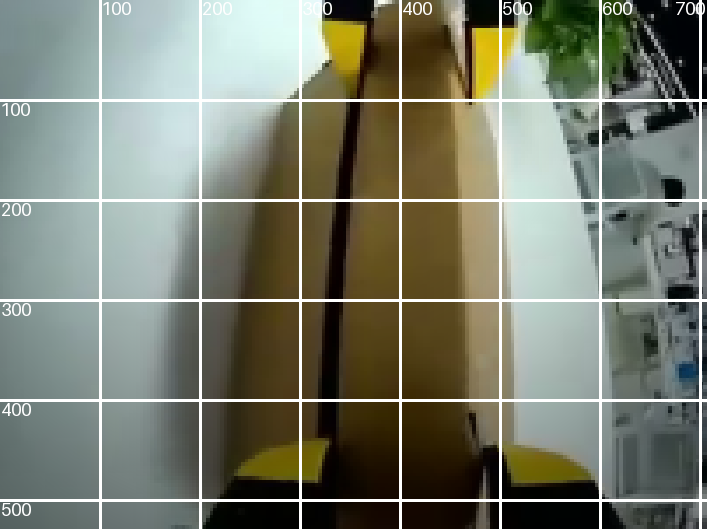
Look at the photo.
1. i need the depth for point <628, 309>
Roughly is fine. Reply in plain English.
Relative to the camera, point <628, 309> sits at a depth of 3.8 m.
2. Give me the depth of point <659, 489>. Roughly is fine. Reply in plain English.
The camera sees point <659, 489> at a depth of 1.3 m.
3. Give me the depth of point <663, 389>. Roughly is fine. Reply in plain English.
Point <663, 389> has a depth from the camera of 1.9 m.
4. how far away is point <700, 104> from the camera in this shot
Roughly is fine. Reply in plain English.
In this image, the depth of point <700, 104> is roughly 3.3 m.
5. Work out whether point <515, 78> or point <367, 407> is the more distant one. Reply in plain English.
For point <515, 78> versus point <367, 407>, the deeper object is point <515, 78>.
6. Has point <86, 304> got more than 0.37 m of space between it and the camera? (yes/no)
no
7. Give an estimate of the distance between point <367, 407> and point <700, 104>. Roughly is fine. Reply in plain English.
The vector from point <367, 407> to point <700, 104> has a length of 6.0 m.
